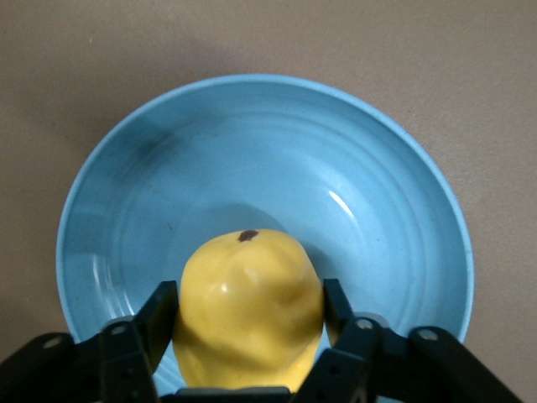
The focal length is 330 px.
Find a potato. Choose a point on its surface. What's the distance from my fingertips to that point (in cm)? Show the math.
Where the fingertips would meet: pixel (249, 321), depth ≈ 16.4 cm
Potato: pixel (249, 286), depth ≈ 12.5 cm
Ahead = object depth − fingertip depth = 12.5 − 16.4 = -3.9 cm
Right of the fingertips ≈ 0.3 cm
Down from the fingertips ≈ -2.8 cm
Distance = √(ahead² + right² + down²) = √((-3.9)² + 0.3² + (-2.8)²) = 4.8 cm
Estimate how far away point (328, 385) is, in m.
0.079
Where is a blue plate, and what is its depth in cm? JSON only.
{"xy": [268, 160], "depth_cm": 15.9}
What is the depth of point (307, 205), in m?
0.162
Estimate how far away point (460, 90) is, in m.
0.159
